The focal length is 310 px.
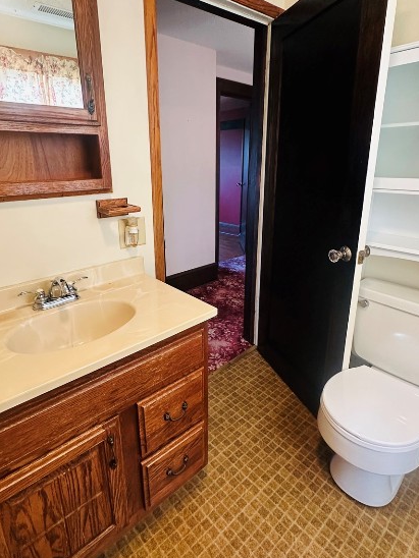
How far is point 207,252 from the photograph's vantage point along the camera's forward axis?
3.41m

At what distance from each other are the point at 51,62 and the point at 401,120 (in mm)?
1475

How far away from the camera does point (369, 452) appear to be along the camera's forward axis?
47.6 inches

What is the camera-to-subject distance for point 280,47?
1.62 m

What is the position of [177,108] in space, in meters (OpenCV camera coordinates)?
(-0.29, -1.53, 2.66)

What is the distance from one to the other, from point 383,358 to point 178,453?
1.03 meters

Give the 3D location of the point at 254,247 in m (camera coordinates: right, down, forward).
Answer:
(0.30, -0.23, 2.14)

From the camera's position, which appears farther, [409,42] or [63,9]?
[409,42]

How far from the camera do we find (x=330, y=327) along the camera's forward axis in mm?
1556

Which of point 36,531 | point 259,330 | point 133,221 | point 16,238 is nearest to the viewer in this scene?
point 36,531

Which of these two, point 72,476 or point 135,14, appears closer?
point 72,476

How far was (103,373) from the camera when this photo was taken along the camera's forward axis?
0.90 meters

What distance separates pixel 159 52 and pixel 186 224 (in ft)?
4.85

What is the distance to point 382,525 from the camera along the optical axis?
1328 mm

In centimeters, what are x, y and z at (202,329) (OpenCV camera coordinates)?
(-3, 17, 115)

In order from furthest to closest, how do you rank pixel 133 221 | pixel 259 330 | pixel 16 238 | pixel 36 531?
pixel 259 330 → pixel 133 221 → pixel 16 238 → pixel 36 531

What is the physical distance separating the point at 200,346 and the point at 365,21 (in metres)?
1.35

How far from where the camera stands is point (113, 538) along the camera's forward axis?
3.58 feet

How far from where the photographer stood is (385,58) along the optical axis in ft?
3.59

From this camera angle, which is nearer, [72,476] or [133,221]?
[72,476]

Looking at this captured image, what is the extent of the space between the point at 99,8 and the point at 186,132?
179cm

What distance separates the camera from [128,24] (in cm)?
112

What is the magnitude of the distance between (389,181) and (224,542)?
1561 mm
